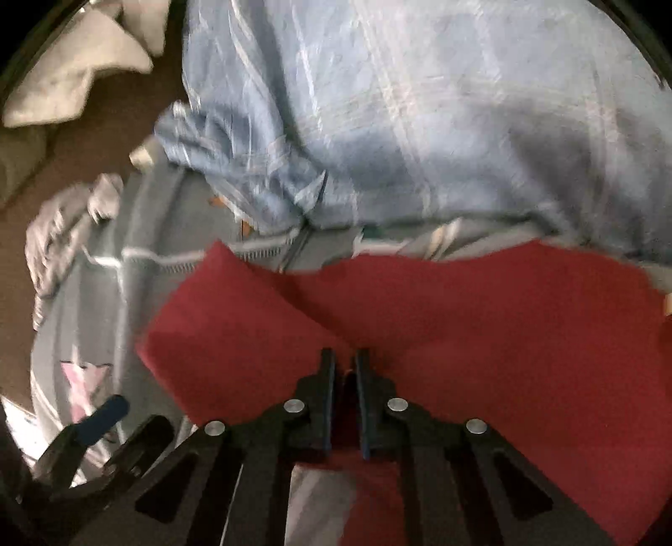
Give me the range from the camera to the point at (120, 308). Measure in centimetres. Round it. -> That's 16 cm.
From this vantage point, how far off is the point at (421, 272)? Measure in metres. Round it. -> That's 0.15 m.
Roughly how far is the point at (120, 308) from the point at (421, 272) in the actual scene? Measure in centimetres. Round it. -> Looks like 23 cm.
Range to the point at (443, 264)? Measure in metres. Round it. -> The camera is 0.15 m from the point at (443, 264).
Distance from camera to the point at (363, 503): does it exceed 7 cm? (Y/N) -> Y
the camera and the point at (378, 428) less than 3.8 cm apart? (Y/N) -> N
